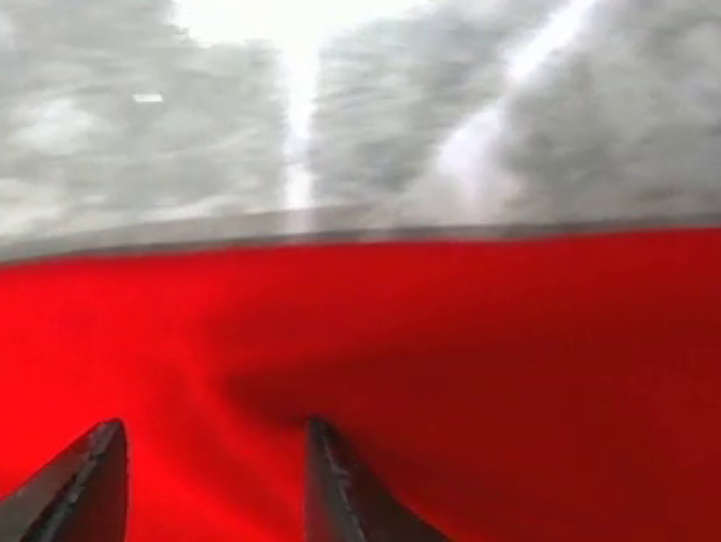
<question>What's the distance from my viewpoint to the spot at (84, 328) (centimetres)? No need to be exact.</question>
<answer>About 17 centimetres from the camera.</answer>
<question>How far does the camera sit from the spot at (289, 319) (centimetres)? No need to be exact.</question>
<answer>I'd say 15 centimetres.</answer>
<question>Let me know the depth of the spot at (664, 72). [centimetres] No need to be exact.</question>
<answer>It's about 11 centimetres away.</answer>
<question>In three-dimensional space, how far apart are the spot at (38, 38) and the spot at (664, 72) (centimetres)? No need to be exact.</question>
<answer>~10 centimetres</answer>
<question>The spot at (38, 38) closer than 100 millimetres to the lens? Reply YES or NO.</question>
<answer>NO</answer>
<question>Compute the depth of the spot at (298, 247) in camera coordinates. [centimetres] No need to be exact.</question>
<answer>It's 14 centimetres away.</answer>
